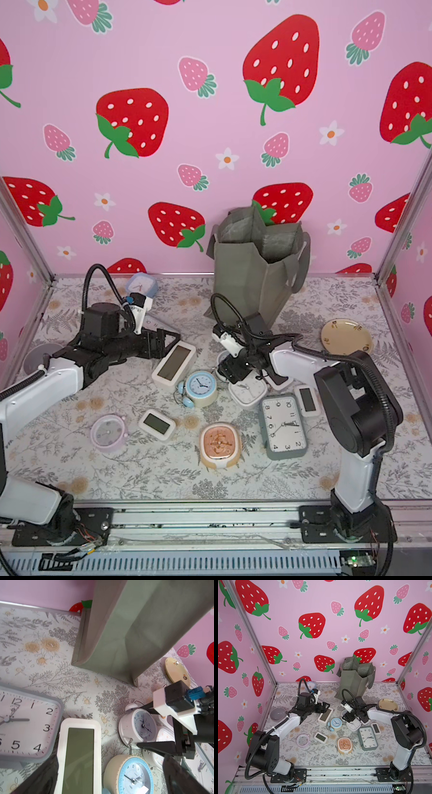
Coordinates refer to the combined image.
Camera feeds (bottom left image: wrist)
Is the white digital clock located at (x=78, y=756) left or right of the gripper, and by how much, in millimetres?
54 mm left
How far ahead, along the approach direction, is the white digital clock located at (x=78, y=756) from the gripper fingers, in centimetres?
6.2 cm
